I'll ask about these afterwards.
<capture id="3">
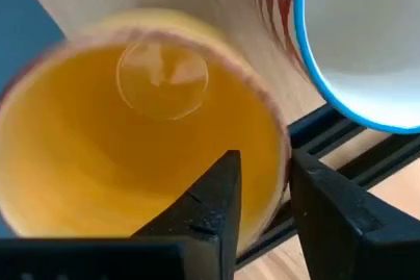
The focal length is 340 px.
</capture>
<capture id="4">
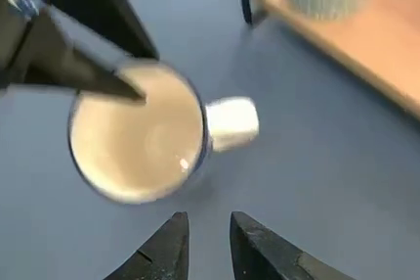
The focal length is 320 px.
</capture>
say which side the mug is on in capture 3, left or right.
left
